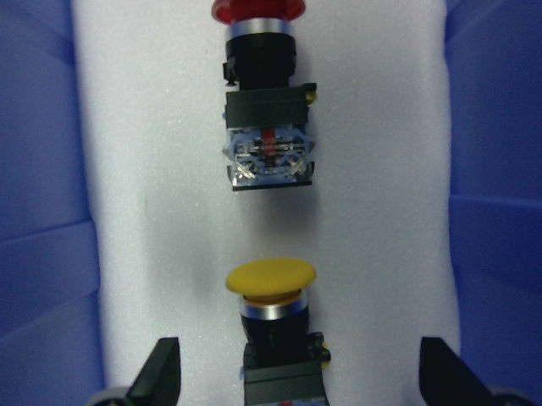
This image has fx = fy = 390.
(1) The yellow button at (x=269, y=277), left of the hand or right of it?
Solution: left
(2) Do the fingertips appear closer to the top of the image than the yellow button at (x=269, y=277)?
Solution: no
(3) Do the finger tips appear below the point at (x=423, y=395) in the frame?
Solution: no
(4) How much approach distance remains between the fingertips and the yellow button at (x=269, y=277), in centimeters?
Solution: approximately 0.8 cm
